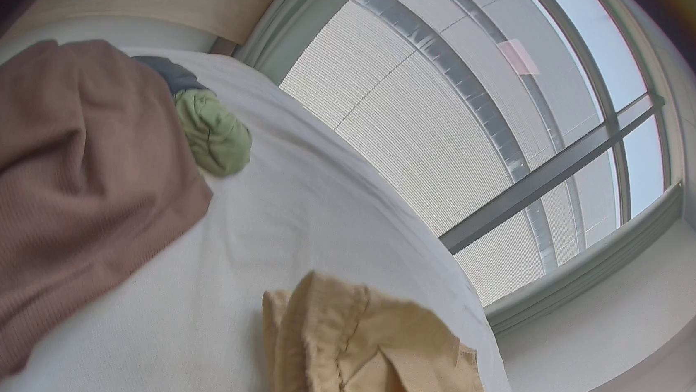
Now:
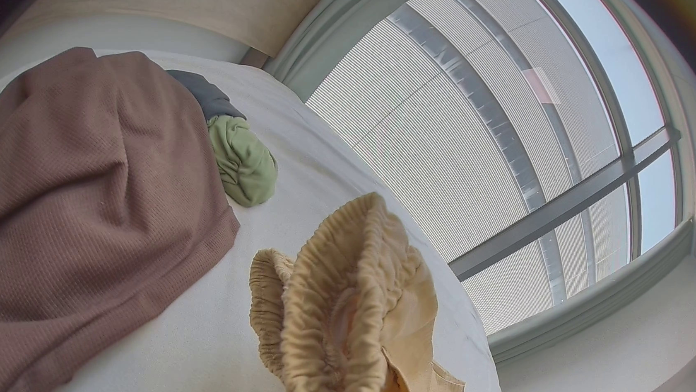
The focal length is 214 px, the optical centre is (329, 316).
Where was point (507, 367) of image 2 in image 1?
[505, 337]
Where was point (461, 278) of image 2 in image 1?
[452, 252]
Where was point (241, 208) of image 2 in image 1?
[214, 177]
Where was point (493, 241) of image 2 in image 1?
[481, 212]
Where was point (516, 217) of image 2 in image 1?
[502, 189]
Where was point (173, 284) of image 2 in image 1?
[136, 252]
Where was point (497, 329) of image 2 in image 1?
[492, 300]
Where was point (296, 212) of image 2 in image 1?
[275, 182]
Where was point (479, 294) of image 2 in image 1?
[471, 266]
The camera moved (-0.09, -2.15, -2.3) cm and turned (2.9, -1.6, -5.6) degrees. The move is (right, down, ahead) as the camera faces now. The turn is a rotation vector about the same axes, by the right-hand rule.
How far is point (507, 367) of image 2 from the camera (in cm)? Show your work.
In image 1: (505, 337)
Lens distortion: too large to triangulate
Estimated depth ≈ 158.0 cm
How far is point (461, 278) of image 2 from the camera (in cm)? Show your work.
In image 1: (452, 252)
Lens distortion: too large to triangulate
Estimated depth ≈ 129.1 cm
